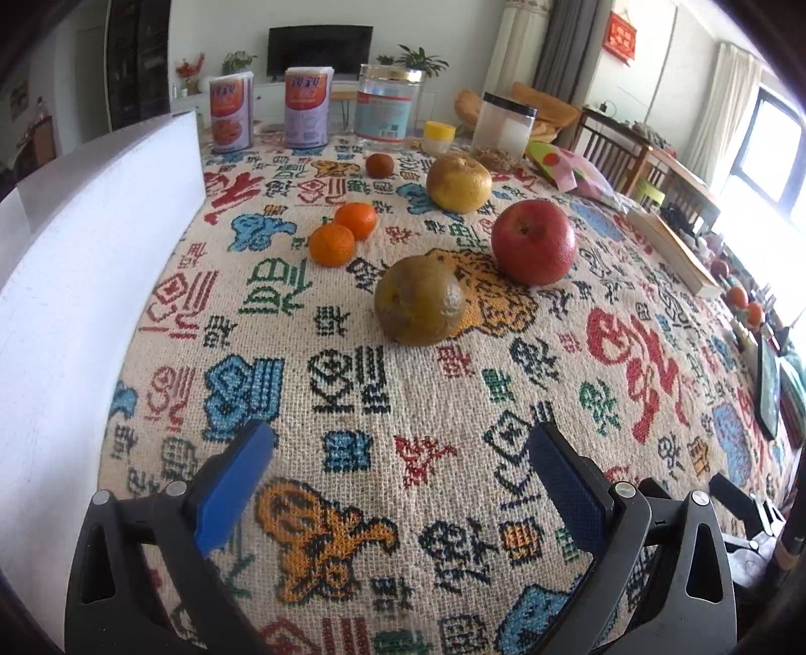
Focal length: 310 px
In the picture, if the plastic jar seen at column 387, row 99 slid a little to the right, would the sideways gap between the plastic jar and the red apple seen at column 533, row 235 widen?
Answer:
No.
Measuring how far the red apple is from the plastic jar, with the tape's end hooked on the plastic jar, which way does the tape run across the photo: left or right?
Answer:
Right.
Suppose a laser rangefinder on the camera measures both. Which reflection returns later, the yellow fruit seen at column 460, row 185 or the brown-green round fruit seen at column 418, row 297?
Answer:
The yellow fruit.
